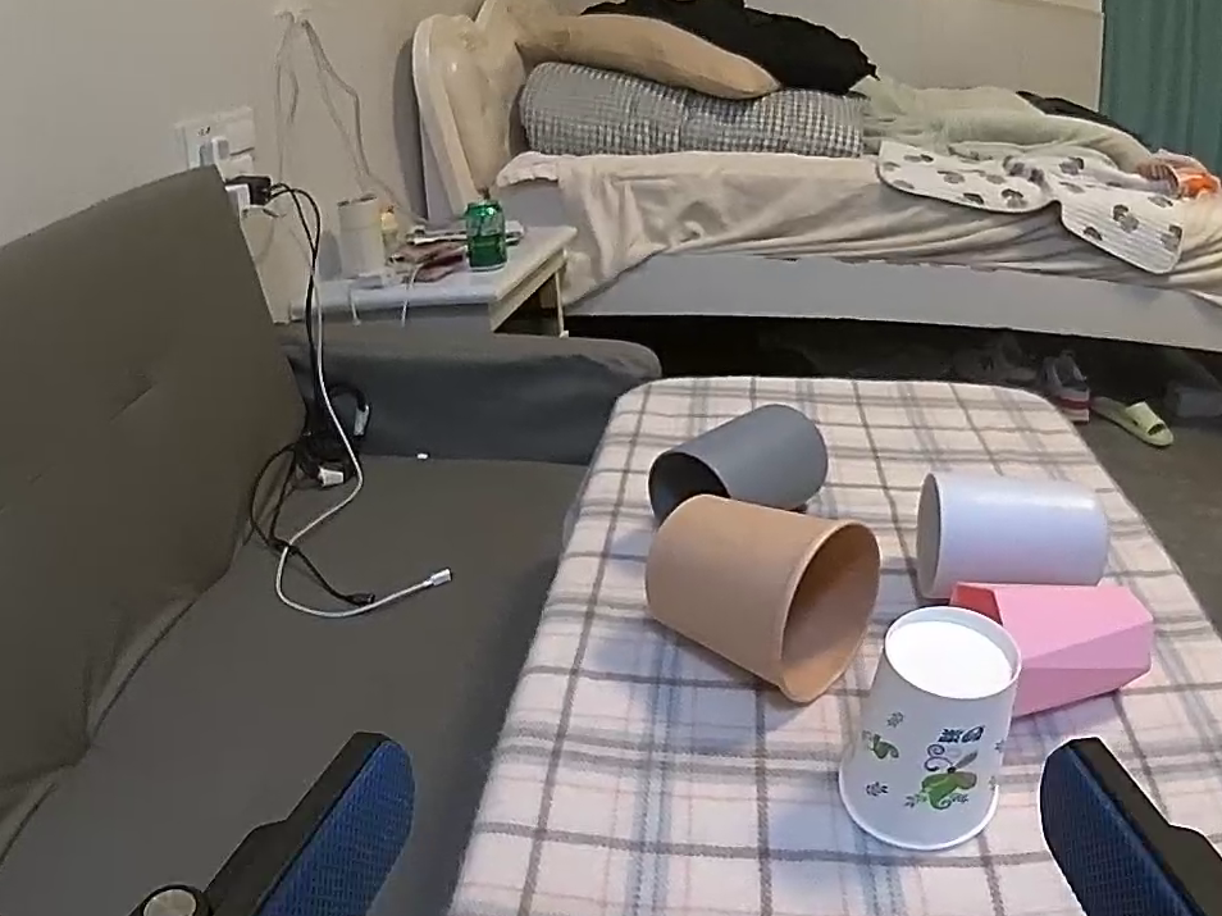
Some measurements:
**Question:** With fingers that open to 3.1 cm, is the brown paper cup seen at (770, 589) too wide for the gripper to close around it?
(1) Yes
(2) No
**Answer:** 1

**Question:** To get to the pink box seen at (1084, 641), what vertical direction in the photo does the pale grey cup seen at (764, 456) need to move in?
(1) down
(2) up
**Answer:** 1

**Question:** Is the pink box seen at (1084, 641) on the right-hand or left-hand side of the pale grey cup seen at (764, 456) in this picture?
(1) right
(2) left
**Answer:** 1

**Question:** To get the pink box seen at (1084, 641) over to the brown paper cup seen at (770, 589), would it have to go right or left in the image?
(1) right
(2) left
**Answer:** 2

